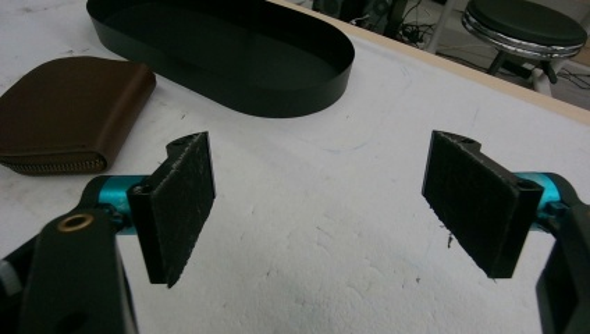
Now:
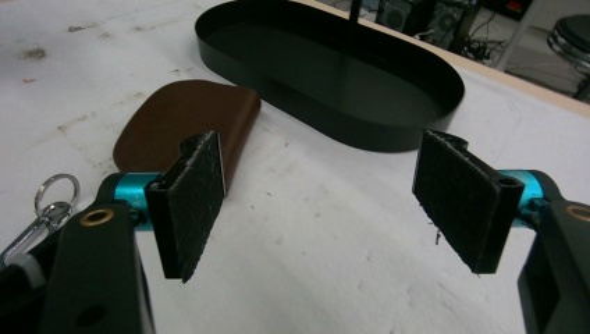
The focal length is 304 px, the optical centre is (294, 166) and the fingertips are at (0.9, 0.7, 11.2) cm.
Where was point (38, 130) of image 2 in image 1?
out of view
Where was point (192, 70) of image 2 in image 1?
[89, 50]
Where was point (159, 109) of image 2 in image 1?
[35, 87]
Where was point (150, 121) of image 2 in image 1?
[25, 99]
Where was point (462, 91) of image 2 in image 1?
[352, 55]
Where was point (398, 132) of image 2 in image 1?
[295, 97]
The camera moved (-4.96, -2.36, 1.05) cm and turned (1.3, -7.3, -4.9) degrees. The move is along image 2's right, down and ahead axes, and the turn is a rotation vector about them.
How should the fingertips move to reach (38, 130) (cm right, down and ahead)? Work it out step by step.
In image 1: out of view, so can't triangulate
Depth: about 24.7 cm
Right of the camera: about -21.1 cm
Down from the camera: about -3.0 cm
Offset = (right, down, depth) - fingertips = (-21.1, -3.0, 24.7) - (0.9, 0.7, 11.2) = (-22.0, -3.7, 13.5) cm
Between the fingers? no
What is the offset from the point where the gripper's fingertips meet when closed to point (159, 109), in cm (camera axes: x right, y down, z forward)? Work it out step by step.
In image 1: (35, 87)
Lens distortion: small
Corrected for the turn = (35, 87) rotated by (-1.3, 7.3, 4.9) degrees = (103, 83)
Parallax in x = 103 - 159 = -56 px
Pixels from centre = 103 - 294 = -191 px
Depth = (focal length * move right - pixels from centre * move ahead) / parallax = (304 * (-4.96) - (-191) * 1.05) / (-56) = (-1507.84 - (-200.55)) / (-56) = -1307.29 / (-56) = 23.3 cm
Right of the camera: about -10.5 cm
Down from the camera: about -4.5 cm
Offset = (right, down, depth) - fingertips = (-10.5, -4.5, 23.3) - (0.9, 0.7, 11.2) = (-11.4, -5.2, 12.1) cm
Between the fingers? no
